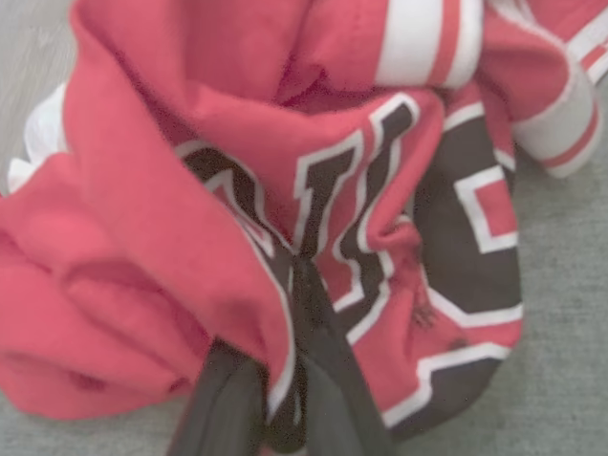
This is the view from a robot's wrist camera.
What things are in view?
A crumpled red garment, dark gripper fingers, a grey surface and something white at the left
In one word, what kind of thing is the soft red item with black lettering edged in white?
Clothing
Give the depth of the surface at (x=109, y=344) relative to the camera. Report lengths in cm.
about 10.6cm
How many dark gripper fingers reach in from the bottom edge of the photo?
Two
